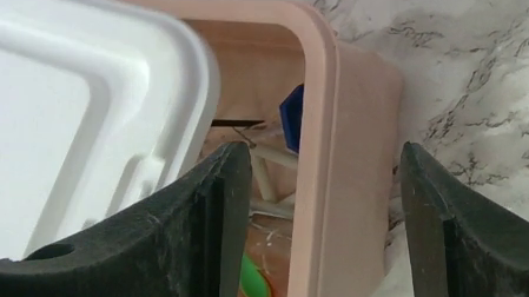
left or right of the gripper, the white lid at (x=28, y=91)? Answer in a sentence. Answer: To reach the white lid at (x=28, y=91), the hand has to go left.
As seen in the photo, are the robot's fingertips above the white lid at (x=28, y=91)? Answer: No.
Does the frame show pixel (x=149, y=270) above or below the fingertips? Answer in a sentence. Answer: In the frame, pixel (x=149, y=270) is below the fingertips.
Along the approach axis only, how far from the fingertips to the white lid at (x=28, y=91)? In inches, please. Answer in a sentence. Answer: The approach depth from the fingertips to the white lid at (x=28, y=91) is about 1.8 inches.
